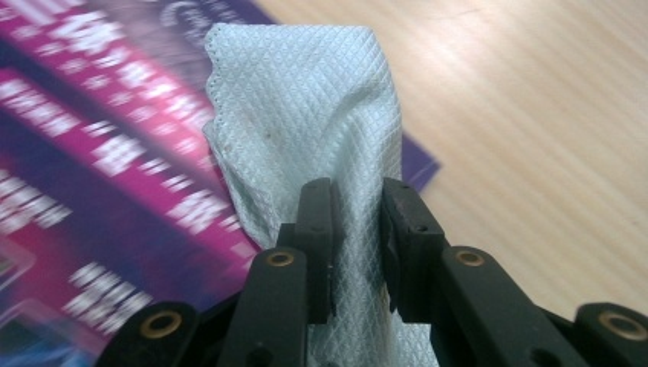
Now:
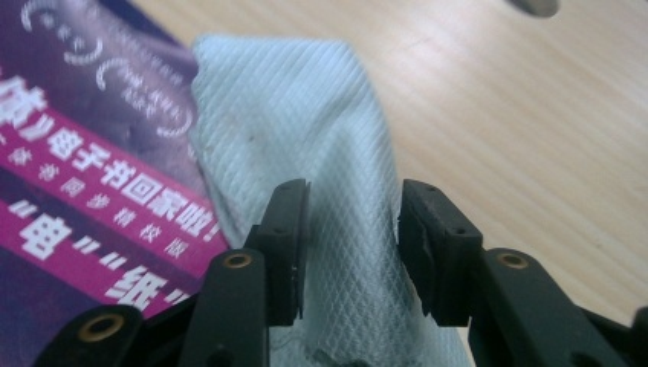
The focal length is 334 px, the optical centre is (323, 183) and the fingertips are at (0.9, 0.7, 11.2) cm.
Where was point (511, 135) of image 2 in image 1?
[554, 109]
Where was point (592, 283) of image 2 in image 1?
[626, 258]
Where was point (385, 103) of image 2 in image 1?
[431, 69]
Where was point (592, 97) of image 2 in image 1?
[639, 79]
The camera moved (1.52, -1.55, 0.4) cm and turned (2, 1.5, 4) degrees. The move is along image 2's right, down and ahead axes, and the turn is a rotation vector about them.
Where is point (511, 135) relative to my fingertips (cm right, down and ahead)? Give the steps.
Same point in image 1: (554, 109)
Lens distortion: small
Without the rotation = (554, 109) rotated by (-2, -1.5, -4) degrees = (534, 107)
Shift in y = 107 - 135 = -28 px
Pixels from centre = 107 - 183 = -76 px
Depth = (focal length × move down - pixels from centre × move ahead) / shift = (334 × (-1.55) - (-76) × 0.4) / (-28) = (-517.7 - (-30.4)) / (-28) = -487.3 / (-28) = 17.4 cm
Right of the camera = (x - centre x) × depth / focal length = (511 - 323) × 17.4 / 334 = 9.8 cm
Down from the camera = (y - centre y) × depth / focal length = (135 - 183) × 17.4 / 334 = -2.5 cm
From the fingertips = (right, down, depth) - fingertips = (9.8, -2.5, 17.4) - (0.9, 0.7, 11.2) = (8.9, -3.2, 6.2) cm
Between the fingers? no
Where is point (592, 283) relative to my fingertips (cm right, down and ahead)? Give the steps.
Same point in image 1: (626, 258)
Lens distortion: small
Without the rotation = (626, 258) rotated by (-2, -1.5, -4) degrees = (617, 248)
Shift in y = 248 - 283 = -35 px
Pixels from centre = 248 - 183 = 65 px
Depth = (focal length × move down - pixels from centre × move ahead) / shift = (334 × (-1.55) - 65 × 0.4) / (-35) = (-517.7 - 26) / (-35) = -543.7 / (-35) = 15.5 cm
Right of the camera = (x - centre x) × depth / focal length = (592 - 323) × 15.5 / 334 = 12.5 cm
Down from the camera = (y - centre y) × depth / focal length = (283 - 183) × 15.5 / 334 = 4.6 cm
From the fingertips = (right, down, depth) - fingertips = (12.5, 4.6, 15.5) - (0.9, 0.7, 11.2) = (11.6, 3.9, 4.3) cm
Between the fingers? no
